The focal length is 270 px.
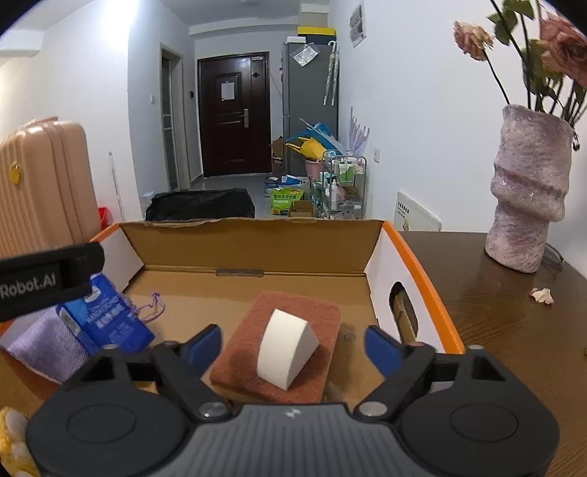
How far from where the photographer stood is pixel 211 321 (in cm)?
24.8

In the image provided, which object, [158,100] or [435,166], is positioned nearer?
[435,166]

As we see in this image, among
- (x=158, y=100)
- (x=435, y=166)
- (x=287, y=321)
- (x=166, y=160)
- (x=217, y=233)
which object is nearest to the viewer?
(x=287, y=321)

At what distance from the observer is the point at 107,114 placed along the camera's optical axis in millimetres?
1811

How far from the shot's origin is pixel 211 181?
4.157 meters

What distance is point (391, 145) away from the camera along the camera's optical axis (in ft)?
4.271

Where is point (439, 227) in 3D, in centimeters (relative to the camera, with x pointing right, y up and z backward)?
(54.1, 14.0, -91.3)

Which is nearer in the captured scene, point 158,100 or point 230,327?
point 230,327

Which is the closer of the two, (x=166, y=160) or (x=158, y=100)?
(x=158, y=100)

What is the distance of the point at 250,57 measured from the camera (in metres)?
3.378

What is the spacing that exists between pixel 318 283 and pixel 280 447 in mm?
256

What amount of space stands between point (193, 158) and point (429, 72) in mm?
3851

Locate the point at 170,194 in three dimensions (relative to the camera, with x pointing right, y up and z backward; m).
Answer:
(-0.542, 0.308, -1.087)

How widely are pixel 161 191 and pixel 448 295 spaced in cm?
323.6

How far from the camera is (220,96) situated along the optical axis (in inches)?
145.33

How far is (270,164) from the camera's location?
434.9 centimetres

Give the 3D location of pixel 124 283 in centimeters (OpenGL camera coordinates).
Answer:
(-20.4, -2.3, -28.2)

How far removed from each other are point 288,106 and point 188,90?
6.673ft

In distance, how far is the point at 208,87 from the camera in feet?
11.771

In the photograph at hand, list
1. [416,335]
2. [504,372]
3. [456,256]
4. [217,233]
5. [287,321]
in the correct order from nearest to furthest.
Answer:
[504,372] < [287,321] < [416,335] < [217,233] < [456,256]

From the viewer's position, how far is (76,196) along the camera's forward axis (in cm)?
30.8

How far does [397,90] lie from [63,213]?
1.444 m

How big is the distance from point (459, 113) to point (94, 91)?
2873 millimetres
